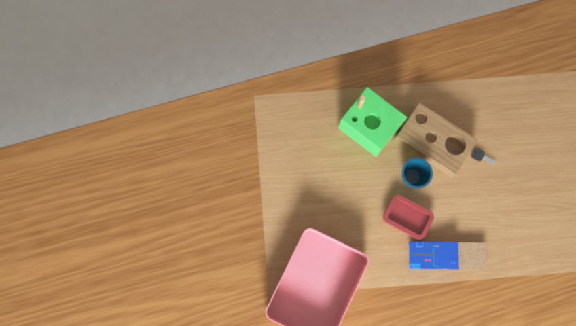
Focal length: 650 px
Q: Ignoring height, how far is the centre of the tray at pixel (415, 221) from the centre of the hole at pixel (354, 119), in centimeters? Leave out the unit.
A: 18
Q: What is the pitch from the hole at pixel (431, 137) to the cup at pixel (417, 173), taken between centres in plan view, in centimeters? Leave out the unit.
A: 7
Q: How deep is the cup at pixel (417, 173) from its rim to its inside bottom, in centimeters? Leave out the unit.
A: 4
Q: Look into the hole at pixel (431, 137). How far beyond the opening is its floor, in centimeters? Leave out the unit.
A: 1
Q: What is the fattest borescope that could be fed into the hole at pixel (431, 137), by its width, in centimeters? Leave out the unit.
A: 2
